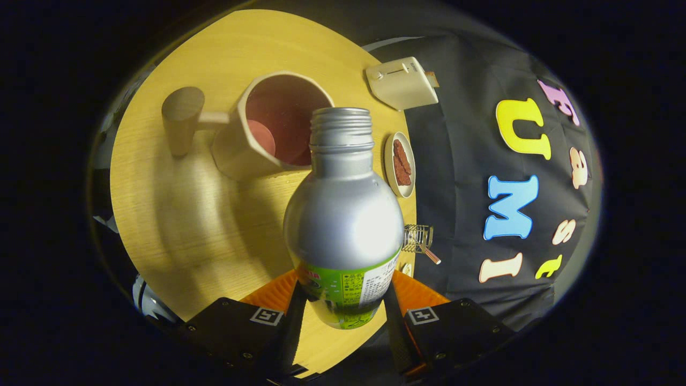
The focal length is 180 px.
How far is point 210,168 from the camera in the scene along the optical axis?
150 millimetres

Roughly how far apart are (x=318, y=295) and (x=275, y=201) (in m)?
0.160

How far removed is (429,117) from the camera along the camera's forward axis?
663 mm

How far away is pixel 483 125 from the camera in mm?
524

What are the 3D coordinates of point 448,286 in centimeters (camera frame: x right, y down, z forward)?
(54.7, 53.6, 73.1)

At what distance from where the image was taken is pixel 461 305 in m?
0.064

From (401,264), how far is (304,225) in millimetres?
587

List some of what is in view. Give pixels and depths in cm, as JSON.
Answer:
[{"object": "bottle", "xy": [343, 214], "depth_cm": 7.0}]

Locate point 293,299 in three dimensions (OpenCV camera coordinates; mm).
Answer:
(-34, 73, 91)

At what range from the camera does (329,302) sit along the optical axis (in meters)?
0.093

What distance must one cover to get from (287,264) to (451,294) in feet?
3.176

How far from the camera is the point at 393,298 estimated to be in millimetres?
96

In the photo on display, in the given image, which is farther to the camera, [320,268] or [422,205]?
[422,205]

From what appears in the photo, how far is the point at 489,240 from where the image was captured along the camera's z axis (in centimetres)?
60.1

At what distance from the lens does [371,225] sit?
72 millimetres

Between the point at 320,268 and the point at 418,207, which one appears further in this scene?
the point at 418,207

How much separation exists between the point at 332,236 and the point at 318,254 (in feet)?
0.039

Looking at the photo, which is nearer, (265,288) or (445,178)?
(265,288)
